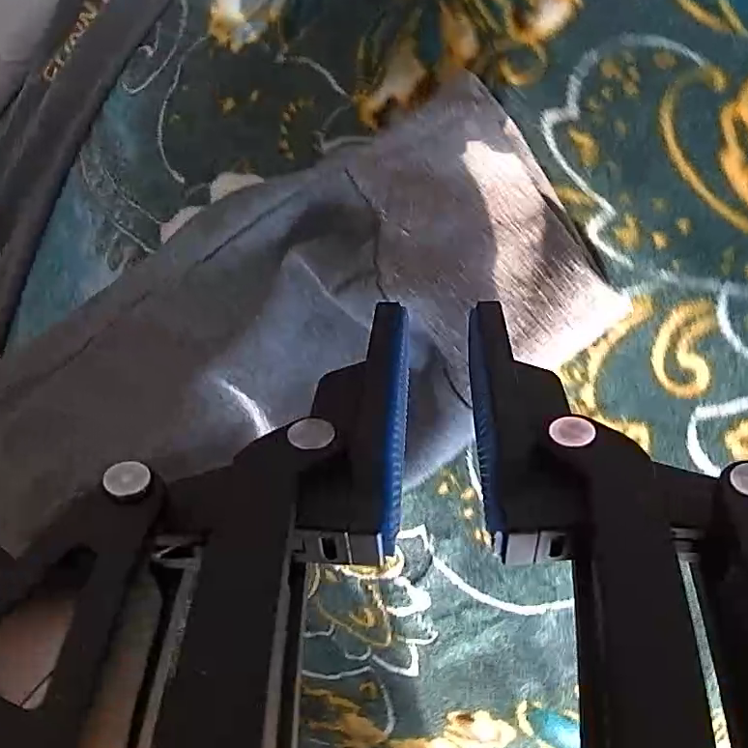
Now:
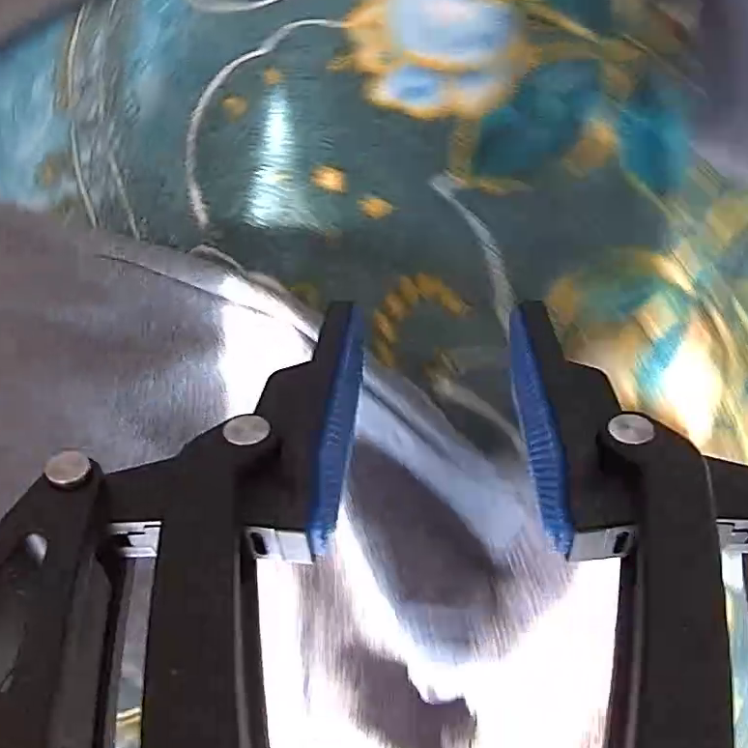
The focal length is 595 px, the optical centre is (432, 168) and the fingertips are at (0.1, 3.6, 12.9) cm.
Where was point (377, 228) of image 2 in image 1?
[260, 104]
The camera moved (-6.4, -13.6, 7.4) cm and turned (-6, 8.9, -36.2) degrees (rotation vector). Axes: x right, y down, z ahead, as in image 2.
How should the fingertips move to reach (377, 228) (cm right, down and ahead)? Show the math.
Same point in image 1: (260, 104)
Lens distortion: small
Without the rotation = (260, 104) rotated by (6, -8.9, 36.2) degrees = (253, -88)
Parallax in y = -88 - 228 = -316 px
Pixels from centre = -88 - 168 = -256 px
Depth = (focal length * move down - pixels from centre * move ahead) / parallax = (595 * (-13.6) - (-256) * 7.4) / (-316) = (-8092 - (-1894.4)) / (-316) = -6197.6 / (-316) = 19.6 cm
Right of the camera = (x - centre x) * depth / focal length = (377 - 432) * 19.6 / 595 = -1.8 cm
Down from the camera = (y - centre y) * depth / focal length = (228 - 168) * 19.6 / 595 = 2.0 cm
Offset = (right, down, depth) - fingertips = (-1.8, 2.0, 19.6) - (0.1, 3.6, 12.9) = (-1.9, -1.6, 6.7) cm
Is that point where the fingertips would close? no
